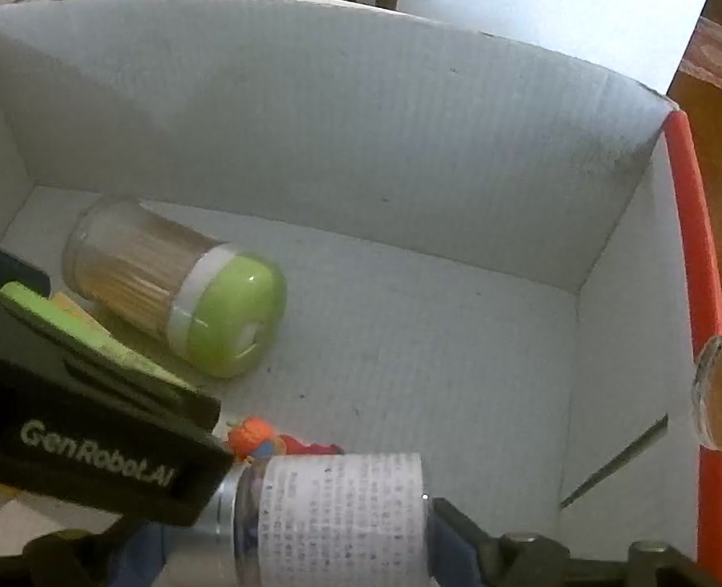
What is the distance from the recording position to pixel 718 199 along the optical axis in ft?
4.882

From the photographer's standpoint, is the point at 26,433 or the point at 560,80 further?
the point at 560,80

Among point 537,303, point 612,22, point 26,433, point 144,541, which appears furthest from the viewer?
point 612,22

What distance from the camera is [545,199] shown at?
220 millimetres

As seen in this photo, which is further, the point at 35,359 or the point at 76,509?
the point at 76,509

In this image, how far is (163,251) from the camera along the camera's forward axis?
0.653ft

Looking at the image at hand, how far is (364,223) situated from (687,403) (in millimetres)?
159

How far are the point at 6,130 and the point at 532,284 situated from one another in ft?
0.822

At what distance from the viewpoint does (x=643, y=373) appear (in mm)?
156

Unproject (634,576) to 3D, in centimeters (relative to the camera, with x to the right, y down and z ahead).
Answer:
(4.2, 4.0, 7.5)

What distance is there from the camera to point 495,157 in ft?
0.696

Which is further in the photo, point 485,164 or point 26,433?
point 485,164

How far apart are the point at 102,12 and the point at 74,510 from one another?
185 millimetres

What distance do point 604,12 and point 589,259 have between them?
3.052 feet

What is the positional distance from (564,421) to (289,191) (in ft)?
0.478

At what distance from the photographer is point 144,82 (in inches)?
8.46

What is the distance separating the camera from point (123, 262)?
19.9cm

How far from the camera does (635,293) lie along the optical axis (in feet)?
0.587

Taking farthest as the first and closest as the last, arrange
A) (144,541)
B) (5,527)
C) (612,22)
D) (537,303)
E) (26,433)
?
(612,22) > (537,303) > (5,527) > (144,541) > (26,433)

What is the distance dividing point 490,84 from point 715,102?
213.6 centimetres

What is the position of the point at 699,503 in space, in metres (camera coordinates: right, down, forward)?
(0.073, 0.041, 0.105)

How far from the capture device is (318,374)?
223 millimetres

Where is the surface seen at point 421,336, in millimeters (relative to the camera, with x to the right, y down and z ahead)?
(24, 17, 236)
